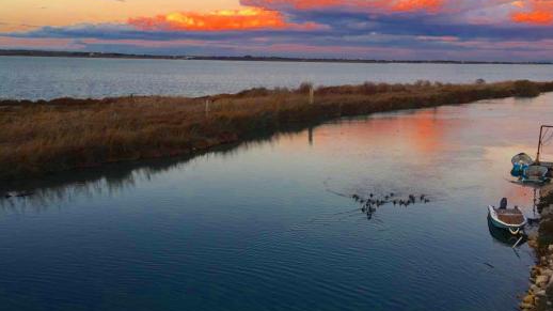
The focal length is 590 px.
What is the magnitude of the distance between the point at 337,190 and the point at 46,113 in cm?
2149

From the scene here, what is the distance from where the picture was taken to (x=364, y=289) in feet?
47.9

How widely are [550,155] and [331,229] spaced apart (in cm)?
2125

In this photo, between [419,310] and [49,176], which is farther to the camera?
[49,176]

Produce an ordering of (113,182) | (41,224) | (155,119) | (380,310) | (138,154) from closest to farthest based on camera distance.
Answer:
(380,310) < (41,224) < (113,182) < (138,154) < (155,119)

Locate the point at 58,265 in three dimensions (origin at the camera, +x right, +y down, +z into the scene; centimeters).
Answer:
(-593, 299, 1618)

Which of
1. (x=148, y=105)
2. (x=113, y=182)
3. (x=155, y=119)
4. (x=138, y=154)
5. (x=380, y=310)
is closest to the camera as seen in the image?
(x=380, y=310)

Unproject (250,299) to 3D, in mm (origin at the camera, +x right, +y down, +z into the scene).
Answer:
(-615, 3400, 13958)

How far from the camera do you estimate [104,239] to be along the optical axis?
18414mm

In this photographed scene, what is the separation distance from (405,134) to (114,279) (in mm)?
31340

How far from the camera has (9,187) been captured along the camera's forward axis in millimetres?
24731

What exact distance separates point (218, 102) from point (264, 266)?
3349 cm

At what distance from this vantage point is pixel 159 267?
52.4 ft

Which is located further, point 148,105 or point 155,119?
point 148,105

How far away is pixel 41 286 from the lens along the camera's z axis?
48.2 ft

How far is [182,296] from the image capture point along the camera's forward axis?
14.1 metres

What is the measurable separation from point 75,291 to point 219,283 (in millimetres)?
3466

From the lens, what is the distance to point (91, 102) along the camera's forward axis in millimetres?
51947

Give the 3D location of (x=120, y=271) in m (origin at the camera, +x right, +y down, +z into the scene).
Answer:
(-4.11, 3.06, 15.64)

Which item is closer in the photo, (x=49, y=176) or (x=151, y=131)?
(x=49, y=176)

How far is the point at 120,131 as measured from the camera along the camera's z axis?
32182 mm

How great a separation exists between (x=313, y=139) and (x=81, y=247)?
24.5 m

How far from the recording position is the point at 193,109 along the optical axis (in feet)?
142
